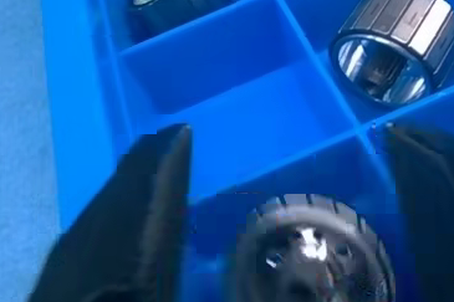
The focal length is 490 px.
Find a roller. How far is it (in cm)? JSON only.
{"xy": [314, 300], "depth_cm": 10.6}
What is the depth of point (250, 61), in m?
0.166
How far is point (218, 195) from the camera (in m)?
0.114
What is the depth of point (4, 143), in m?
0.191
